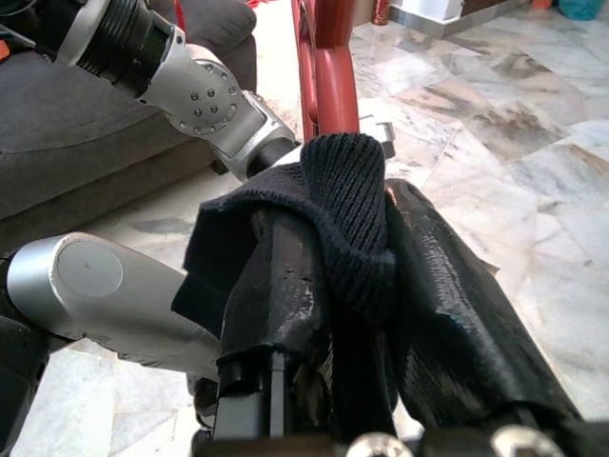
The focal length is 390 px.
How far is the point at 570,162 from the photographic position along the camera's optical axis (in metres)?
1.379

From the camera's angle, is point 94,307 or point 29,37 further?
point 94,307

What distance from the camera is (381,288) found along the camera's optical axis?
6.3cm

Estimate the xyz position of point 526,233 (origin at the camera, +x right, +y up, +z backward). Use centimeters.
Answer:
(66.1, -2.4, -114.6)

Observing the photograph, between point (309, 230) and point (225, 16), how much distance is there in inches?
43.34

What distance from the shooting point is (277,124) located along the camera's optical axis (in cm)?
31.9

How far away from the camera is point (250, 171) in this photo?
13.01 inches

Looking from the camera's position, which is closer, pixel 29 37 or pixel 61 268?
pixel 29 37

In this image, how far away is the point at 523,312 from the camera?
3.193 ft

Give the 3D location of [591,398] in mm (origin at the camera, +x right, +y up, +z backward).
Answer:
(628, -375, -849)

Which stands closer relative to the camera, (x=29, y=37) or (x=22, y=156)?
(x=29, y=37)

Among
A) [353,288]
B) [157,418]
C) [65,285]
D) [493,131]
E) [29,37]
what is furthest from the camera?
[493,131]

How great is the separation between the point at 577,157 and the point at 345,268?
1675 mm

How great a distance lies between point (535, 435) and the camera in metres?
0.060

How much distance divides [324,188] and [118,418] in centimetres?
100.8

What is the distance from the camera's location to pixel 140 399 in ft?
2.954

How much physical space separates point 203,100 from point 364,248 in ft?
0.806

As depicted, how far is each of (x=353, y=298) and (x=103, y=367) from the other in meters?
1.067

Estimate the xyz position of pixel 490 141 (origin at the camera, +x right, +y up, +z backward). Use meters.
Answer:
(0.706, 0.316, -1.459)

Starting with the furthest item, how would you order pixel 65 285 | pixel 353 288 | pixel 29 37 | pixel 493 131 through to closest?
pixel 493 131 → pixel 65 285 → pixel 29 37 → pixel 353 288

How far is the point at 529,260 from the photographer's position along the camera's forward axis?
1.081 meters

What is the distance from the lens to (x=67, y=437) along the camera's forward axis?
33.77 inches

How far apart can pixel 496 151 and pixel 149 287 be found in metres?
1.406
